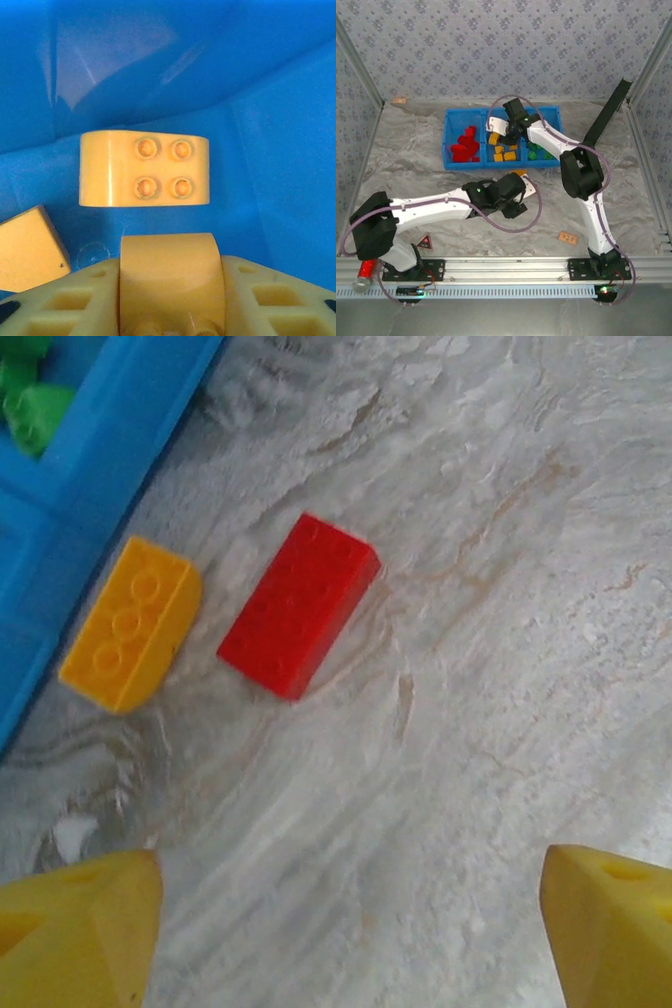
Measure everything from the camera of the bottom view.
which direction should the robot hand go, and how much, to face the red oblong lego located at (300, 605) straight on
Left 0.7 inches / up 0.3 inches

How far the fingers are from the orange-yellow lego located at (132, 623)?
6.2 inches

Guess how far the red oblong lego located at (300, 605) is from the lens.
7.8 inches

